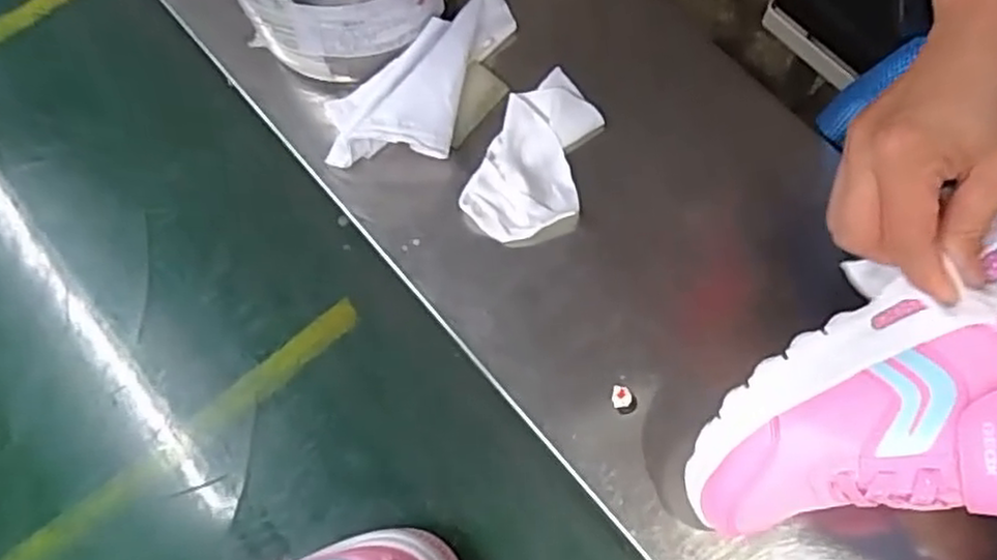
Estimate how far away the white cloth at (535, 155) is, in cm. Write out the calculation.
Endpoints: (561, 70), (480, 234)
Physical size: about 11.7 cm
Size in pixels = sqrt((561 - 480)^2 + (234 - 70)^2) = 183 px
Focal length: about 740 px
Distance = focal length * physical size / size in pixels = 740 * 11.7 / 183 = 47.3 cm
